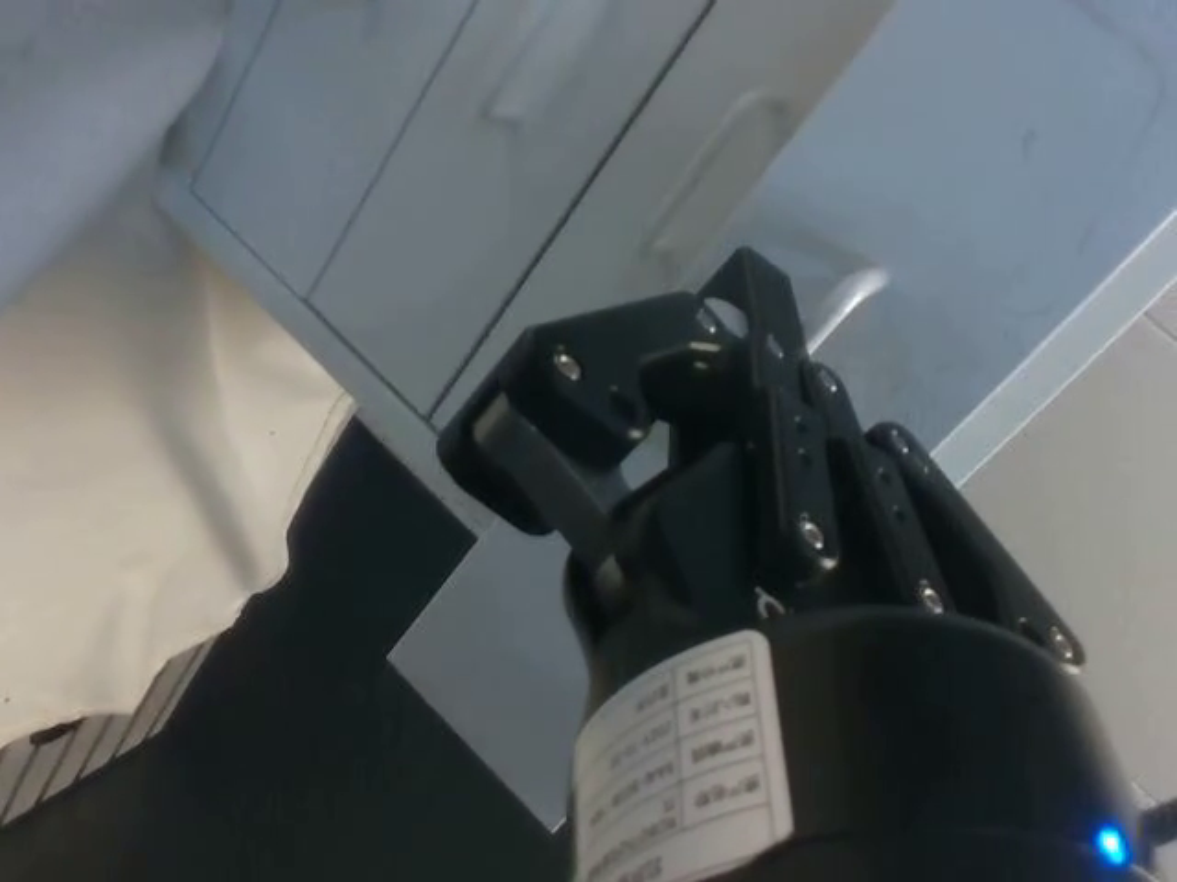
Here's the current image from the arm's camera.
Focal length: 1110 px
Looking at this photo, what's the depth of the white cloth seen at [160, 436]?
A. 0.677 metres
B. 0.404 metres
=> A.
